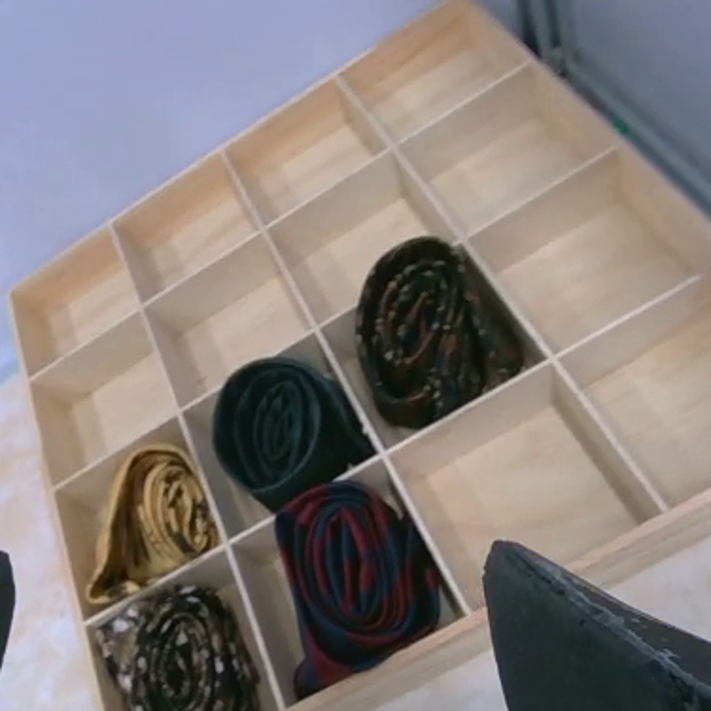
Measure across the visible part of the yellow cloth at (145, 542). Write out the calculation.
Real span ≈ 6.4 cm
Edge pixels: (113, 485), (163, 574)
Span in the image = √((163 - 113)² + (574 - 485)²) = 102 px
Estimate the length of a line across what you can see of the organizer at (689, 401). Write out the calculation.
Real span ≈ 44.2 cm
Edge pixels: (59, 536), (693, 208)
Span in the image = √((693 - 59)² + (536 - 208)²) = 714 px
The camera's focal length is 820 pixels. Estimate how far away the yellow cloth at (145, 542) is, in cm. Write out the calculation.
Depth = focal length × real span / span in the image = 820 × 6.4 / 102 = 51.5 cm
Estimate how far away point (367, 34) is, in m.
0.640
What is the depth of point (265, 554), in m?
0.495
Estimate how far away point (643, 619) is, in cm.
10.7
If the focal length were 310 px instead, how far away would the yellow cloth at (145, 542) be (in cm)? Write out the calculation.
Depth = focal length × real span / span in the image = 310 × 6.4 / 102 = 19.5 cm
